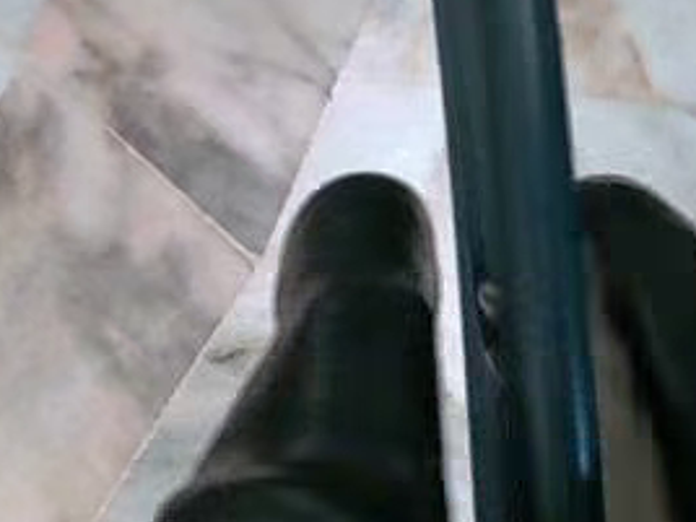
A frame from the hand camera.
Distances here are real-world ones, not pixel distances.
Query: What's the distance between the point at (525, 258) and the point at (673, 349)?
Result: 1.3 cm.
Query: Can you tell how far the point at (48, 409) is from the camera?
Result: 85.2 cm.
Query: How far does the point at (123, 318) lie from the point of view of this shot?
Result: 87.2 cm.
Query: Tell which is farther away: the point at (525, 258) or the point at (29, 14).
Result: The point at (29, 14).
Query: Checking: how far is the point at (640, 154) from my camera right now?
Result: 87.3 cm.
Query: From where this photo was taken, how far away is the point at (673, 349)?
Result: 7.4 cm.
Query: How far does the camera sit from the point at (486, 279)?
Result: 7.3 cm.
